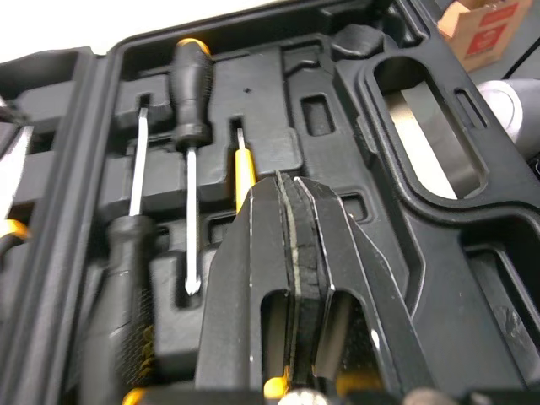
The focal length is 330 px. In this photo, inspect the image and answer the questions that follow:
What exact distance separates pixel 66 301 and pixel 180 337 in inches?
2.09

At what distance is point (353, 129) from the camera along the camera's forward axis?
0.570ft

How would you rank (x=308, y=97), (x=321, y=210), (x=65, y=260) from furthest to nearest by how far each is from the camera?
(x=308, y=97) → (x=65, y=260) → (x=321, y=210)

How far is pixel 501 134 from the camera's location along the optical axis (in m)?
0.141

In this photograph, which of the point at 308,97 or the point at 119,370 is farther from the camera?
the point at 308,97

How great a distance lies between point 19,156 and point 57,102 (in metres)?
0.041

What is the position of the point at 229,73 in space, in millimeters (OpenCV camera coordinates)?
(-25, -77, 200)

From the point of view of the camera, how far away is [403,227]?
13.6 centimetres

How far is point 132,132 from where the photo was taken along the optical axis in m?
0.190

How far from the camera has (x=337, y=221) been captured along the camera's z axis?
7.0cm

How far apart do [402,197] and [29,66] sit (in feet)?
0.807

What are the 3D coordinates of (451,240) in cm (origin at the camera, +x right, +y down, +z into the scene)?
(7.0, 1.5, 12.6)

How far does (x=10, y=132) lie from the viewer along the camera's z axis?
0.205 meters

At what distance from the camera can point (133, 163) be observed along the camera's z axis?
0.176m

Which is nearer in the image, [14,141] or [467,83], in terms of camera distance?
[467,83]

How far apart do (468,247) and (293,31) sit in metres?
0.160

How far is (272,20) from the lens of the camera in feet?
0.657

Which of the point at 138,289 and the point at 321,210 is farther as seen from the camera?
the point at 138,289

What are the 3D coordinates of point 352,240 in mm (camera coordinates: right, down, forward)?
(17, 8, 66)

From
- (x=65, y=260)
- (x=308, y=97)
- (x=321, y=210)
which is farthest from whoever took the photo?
(x=308, y=97)

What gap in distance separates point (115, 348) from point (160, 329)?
0.018m

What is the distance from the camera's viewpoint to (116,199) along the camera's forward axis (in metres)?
0.163

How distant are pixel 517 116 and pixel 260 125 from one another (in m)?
0.244
